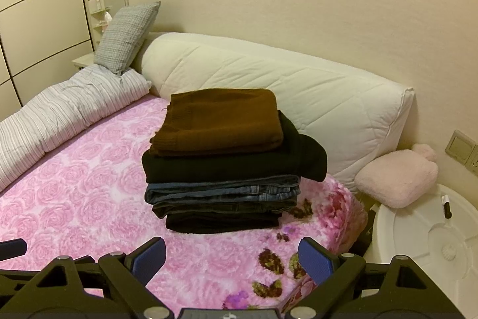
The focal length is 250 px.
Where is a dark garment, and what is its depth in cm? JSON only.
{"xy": [196, 223], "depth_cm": 54.6}
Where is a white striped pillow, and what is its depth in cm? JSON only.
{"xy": [62, 110], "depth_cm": 83.4}
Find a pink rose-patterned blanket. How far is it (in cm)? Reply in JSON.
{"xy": [79, 203], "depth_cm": 65.1}
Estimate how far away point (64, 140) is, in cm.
86.0
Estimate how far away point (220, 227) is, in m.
0.544
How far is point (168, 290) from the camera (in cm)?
45.8
